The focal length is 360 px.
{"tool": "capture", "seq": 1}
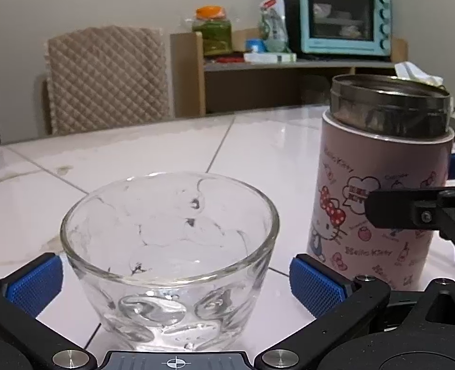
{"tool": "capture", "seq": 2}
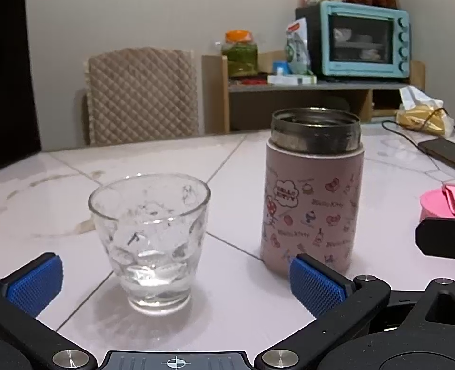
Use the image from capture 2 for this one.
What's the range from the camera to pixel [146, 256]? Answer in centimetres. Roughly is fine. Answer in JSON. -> {"answer_cm": 22}
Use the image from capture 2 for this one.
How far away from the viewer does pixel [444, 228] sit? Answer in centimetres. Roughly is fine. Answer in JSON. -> {"answer_cm": 15}
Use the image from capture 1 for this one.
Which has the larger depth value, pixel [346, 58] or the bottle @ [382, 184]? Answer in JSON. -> {"answer": "pixel [346, 58]"}
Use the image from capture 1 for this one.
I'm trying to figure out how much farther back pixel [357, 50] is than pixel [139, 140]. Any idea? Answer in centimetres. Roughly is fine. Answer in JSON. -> {"answer_cm": 74}
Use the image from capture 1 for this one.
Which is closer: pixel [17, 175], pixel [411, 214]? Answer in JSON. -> {"answer": "pixel [411, 214]"}
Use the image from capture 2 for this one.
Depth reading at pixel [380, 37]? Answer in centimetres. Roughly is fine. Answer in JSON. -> {"answer_cm": 129}
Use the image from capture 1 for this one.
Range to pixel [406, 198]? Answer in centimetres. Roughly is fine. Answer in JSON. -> {"answer_cm": 15}
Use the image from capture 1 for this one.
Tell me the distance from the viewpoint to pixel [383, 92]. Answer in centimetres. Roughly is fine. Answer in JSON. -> {"answer_cm": 16}
